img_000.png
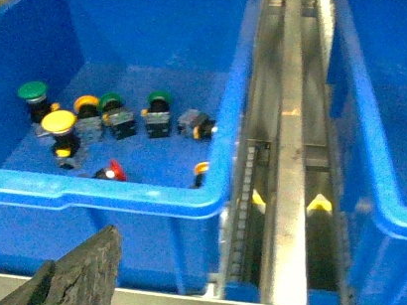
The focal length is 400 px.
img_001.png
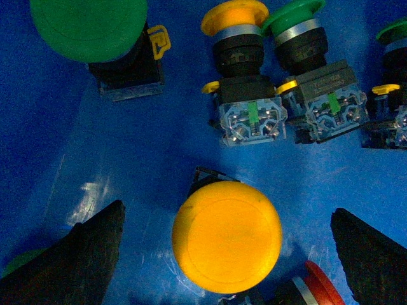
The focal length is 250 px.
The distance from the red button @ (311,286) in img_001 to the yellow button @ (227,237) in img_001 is 91 millimeters.
